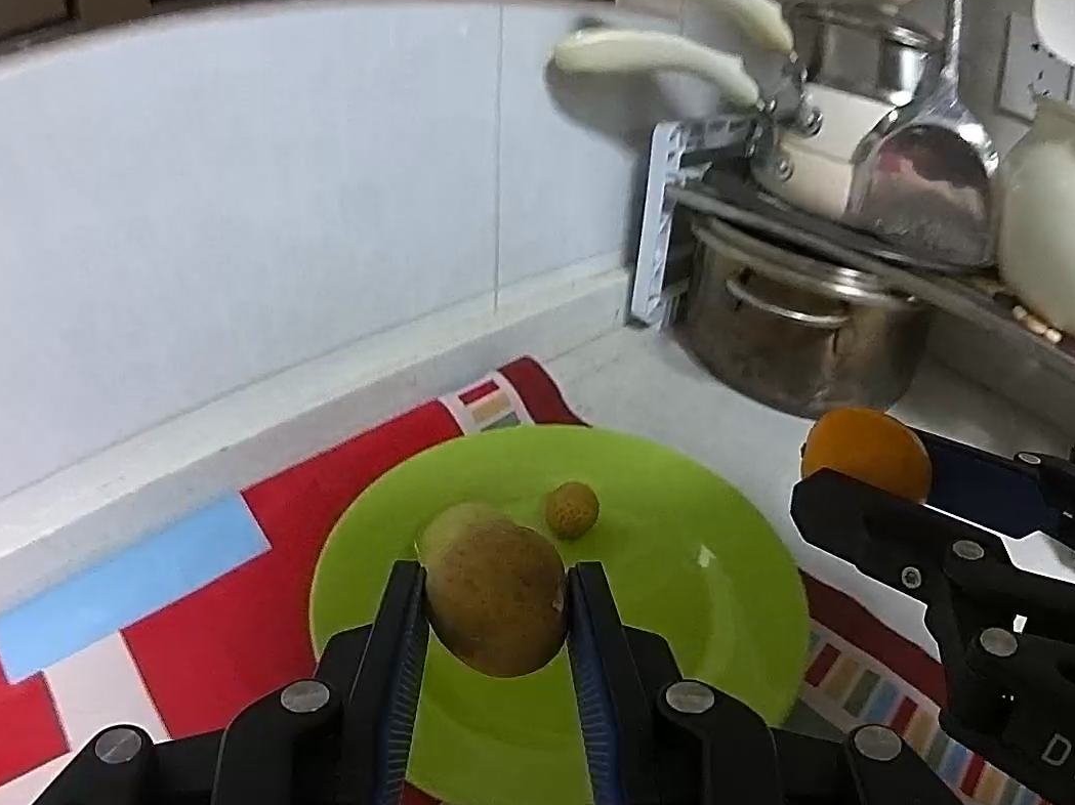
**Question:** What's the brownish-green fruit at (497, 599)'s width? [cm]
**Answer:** Something like 2.4 cm.

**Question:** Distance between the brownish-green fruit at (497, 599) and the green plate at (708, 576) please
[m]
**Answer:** About 0.210 m apart.

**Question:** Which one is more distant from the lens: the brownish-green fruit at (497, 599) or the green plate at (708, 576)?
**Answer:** The green plate is further away.

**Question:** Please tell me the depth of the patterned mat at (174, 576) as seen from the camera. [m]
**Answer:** The patterned mat at (174, 576) sits about 0.272 m away.

